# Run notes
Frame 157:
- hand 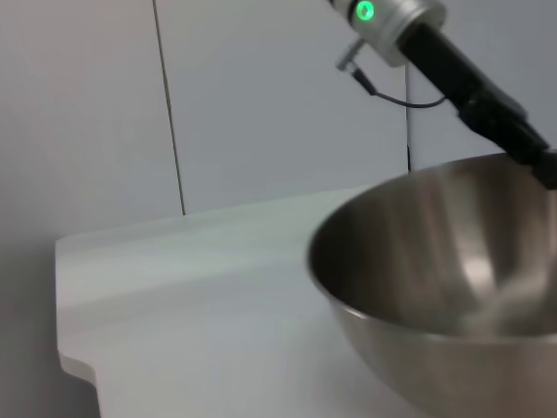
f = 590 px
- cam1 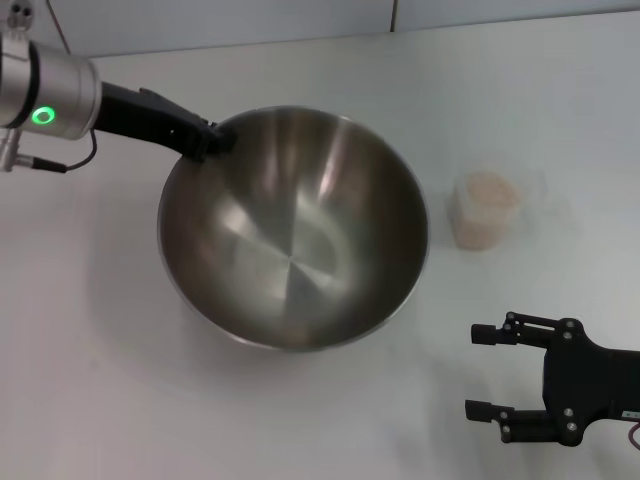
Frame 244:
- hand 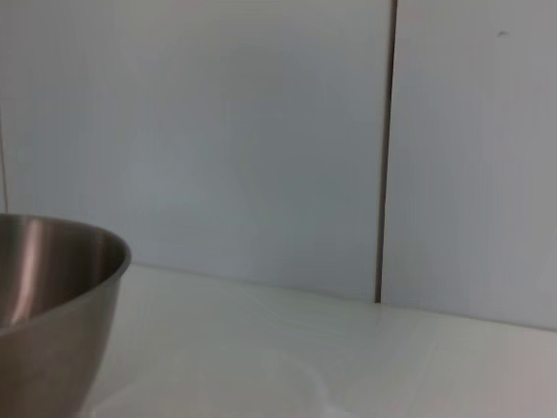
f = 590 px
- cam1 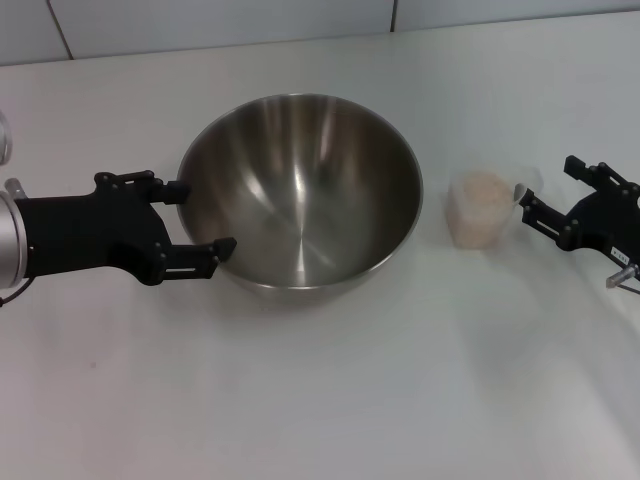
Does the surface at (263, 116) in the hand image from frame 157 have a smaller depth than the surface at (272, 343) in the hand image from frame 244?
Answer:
No.
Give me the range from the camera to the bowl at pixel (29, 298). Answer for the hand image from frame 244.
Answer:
Around 343 millimeters.
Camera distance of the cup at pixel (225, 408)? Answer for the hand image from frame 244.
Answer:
Around 323 millimeters.
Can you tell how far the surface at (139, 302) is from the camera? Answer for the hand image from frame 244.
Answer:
Around 479 millimeters.
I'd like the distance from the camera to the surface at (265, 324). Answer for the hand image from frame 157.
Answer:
Around 487 millimeters.
